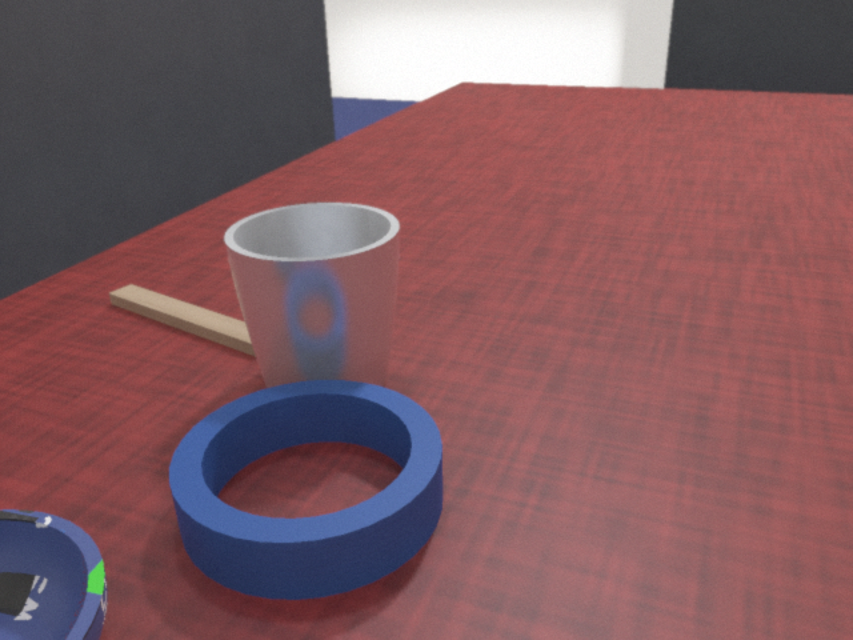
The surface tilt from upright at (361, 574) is 0°.
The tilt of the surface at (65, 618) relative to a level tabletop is 40°.
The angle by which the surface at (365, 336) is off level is 83°.
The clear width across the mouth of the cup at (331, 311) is 7.0 cm.
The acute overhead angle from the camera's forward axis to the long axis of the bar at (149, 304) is 55°.
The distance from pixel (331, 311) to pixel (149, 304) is 16.9 cm.
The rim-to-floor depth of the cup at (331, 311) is 7.2 cm.
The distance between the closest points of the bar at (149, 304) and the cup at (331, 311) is 1.3 cm.
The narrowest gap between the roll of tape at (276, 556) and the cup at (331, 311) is 1.0 cm.
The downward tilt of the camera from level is 26°.
